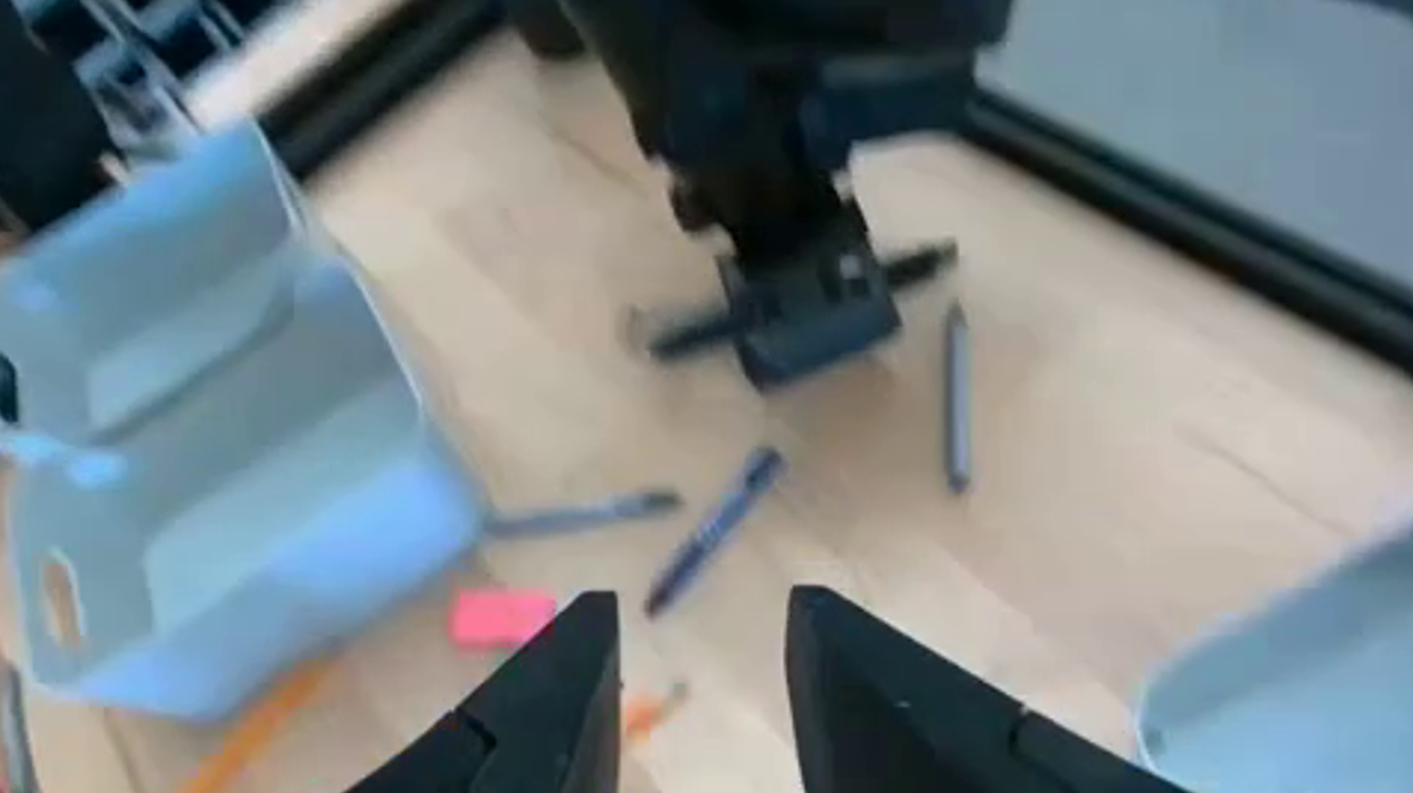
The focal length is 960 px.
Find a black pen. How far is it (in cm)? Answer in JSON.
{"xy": [764, 467], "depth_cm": 40.7}
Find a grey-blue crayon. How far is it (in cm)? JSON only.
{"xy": [954, 313], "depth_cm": 41.3}
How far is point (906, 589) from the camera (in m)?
0.366
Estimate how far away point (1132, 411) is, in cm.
36.9
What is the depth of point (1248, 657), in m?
0.283
